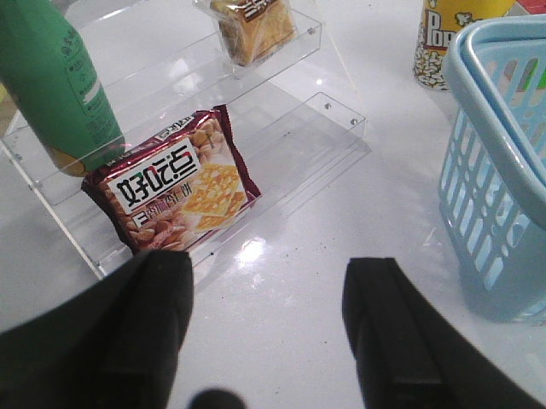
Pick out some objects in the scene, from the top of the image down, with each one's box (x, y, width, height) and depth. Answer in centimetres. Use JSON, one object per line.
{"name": "green bottle", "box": [0, 0, 124, 176], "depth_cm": 30.0}
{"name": "yellow can", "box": [414, 0, 101, 90], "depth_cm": 51.7}
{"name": "packaged bread snack", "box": [210, 0, 85, 66], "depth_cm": 42.1}
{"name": "blue plastic basket", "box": [439, 15, 107, 305], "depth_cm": 33.4}
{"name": "packaged bread snack", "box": [82, 106, 178, 147], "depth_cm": 38.9}

